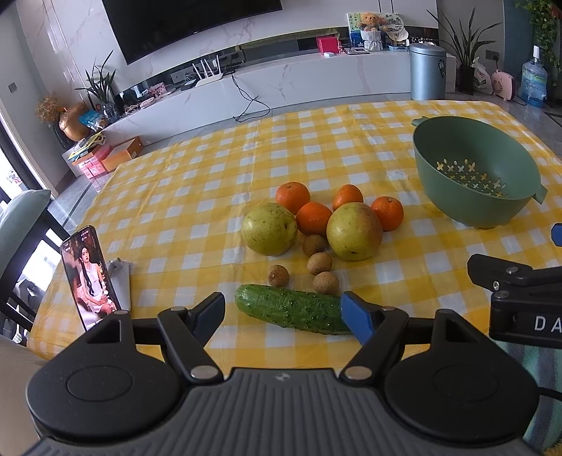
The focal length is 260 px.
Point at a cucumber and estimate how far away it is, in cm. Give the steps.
Location: (303, 310)
Opposite edges: (290, 327), (296, 291)
Size in pixels = sqrt((296 - 290)^2 + (327 - 291)^2) = 36 px
Real size: about 3.5 cm
Distance = focal length * real size / size in pixels = 260 * 3.5 / 36 = 25.3 cm
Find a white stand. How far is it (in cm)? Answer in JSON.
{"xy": [118, 268], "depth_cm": 36.3}
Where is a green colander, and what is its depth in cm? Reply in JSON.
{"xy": [475, 171], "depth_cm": 34.2}
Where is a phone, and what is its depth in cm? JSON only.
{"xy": [92, 290], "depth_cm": 27.6}
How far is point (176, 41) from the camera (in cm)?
144.9
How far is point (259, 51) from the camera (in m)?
1.60
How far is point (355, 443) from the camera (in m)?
0.04
